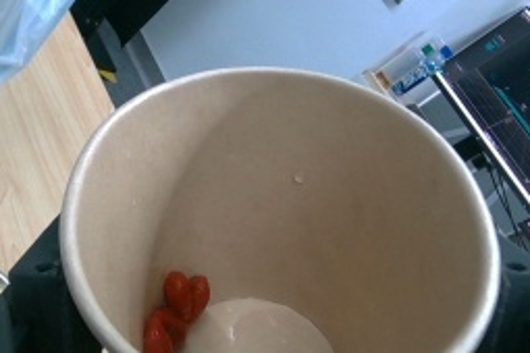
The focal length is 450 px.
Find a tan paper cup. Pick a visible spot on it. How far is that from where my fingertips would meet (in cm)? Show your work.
Where the fingertips would meet: pixel (255, 217), depth ≈ 11.2 cm
Tan paper cup: pixel (260, 179), depth ≈ 12.1 cm
Ahead = object depth - fingertip depth = 12.1 - 11.2 = 0.9 cm
Right of the fingertips ≈ 0.2 cm
Down from the fingertips ≈ -0.9 cm
Total distance = √(ahead² + right² + down²) = √(0.9² + 0.2² + (-0.9)²) = 1.3 cm
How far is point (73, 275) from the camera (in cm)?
6.5
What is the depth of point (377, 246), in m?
0.102
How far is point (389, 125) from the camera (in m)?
0.090
